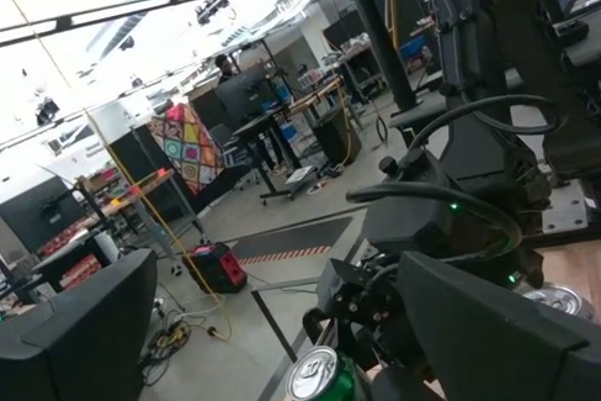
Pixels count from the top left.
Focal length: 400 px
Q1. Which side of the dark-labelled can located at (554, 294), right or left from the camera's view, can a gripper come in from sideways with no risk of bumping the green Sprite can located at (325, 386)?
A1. right

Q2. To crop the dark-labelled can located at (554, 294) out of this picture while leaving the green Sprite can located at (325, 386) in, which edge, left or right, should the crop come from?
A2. right

